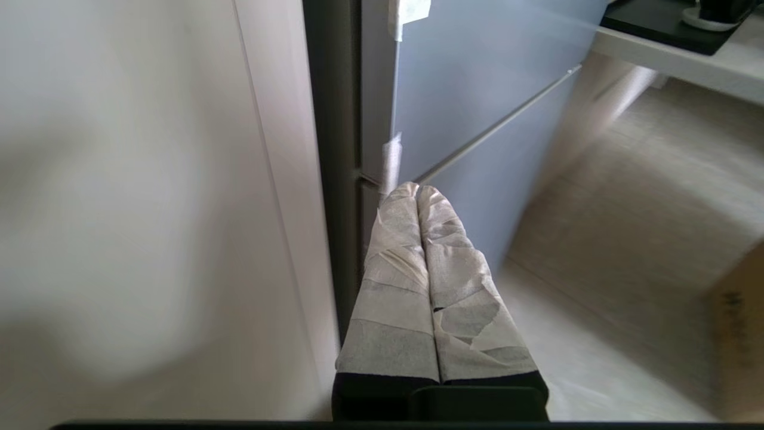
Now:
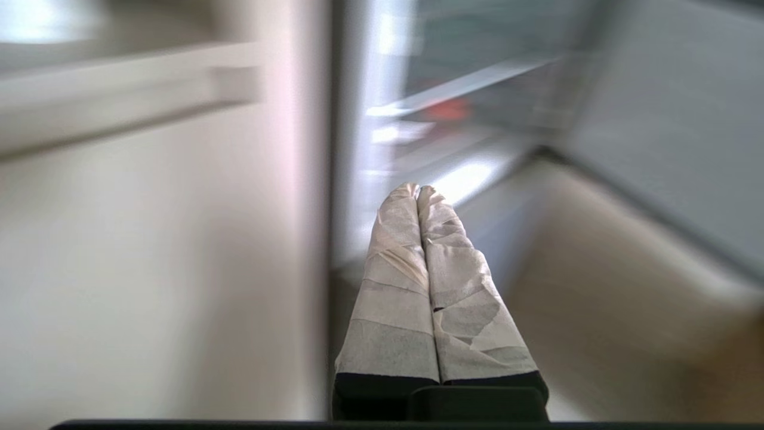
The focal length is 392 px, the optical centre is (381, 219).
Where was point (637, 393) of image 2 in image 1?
[650, 319]
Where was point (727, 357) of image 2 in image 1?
[744, 280]
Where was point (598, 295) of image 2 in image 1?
[612, 227]
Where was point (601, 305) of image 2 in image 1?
[615, 236]
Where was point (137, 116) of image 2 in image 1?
out of view
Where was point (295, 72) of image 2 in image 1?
out of view
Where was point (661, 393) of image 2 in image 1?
[674, 319]
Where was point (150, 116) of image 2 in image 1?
out of view
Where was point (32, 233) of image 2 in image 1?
out of view
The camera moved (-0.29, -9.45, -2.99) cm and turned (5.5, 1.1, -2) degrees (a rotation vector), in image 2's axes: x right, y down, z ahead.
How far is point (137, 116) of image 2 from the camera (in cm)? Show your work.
Match in image 1: out of view, so can't triangulate
Depth by eye ≈ 33.3 cm
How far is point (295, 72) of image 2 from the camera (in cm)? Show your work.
Match in image 1: out of view, so can't triangulate
Depth by eye ≈ 34.9 cm
